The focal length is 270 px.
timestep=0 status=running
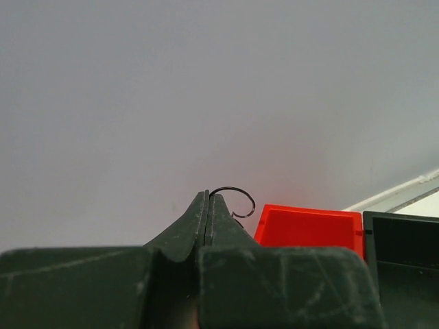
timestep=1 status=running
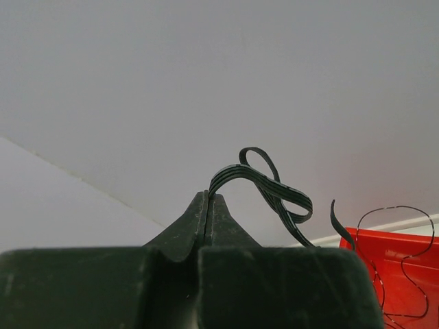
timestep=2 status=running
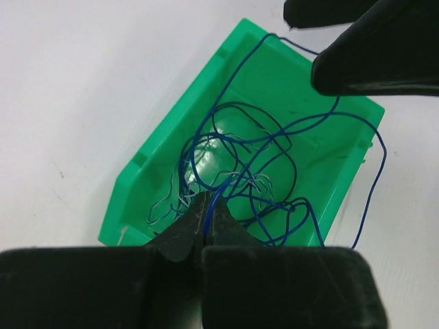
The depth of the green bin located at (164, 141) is 6.2 inches.
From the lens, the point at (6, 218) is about 8.0 inches away.
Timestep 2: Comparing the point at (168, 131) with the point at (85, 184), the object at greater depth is the point at (85, 184).
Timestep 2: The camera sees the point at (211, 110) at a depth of 8.9 inches.
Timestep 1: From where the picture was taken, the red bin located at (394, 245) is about 12.7 inches away.
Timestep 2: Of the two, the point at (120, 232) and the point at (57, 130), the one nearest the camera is the point at (120, 232).
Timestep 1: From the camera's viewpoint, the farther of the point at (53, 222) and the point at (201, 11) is the point at (53, 222).
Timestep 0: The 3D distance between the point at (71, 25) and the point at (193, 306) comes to 9.8 inches.
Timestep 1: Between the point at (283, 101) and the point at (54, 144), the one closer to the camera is the point at (283, 101).
